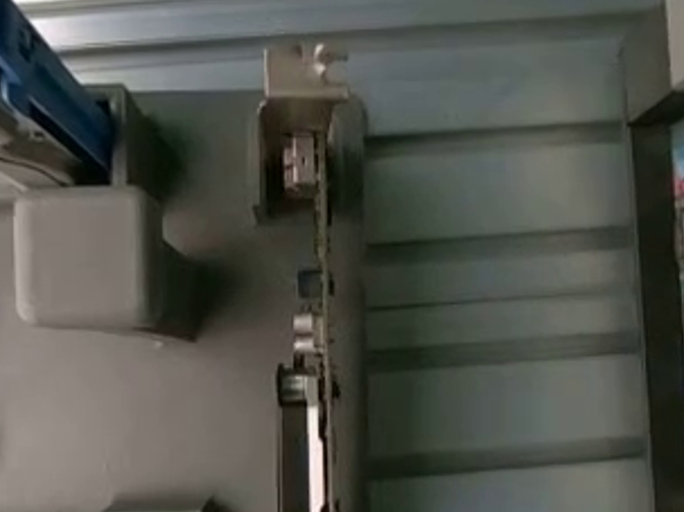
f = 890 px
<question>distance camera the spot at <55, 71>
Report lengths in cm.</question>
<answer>About 23.3 cm</answer>
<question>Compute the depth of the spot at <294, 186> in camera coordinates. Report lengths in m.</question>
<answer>About 0.260 m</answer>
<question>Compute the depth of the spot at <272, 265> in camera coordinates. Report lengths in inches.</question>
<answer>About 12.9 in</answer>
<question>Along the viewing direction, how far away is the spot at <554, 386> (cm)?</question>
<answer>About 32.9 cm</answer>
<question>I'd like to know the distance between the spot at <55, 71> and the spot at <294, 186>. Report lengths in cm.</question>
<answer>About 7.1 cm</answer>
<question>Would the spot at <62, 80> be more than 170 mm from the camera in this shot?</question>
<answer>Yes</answer>
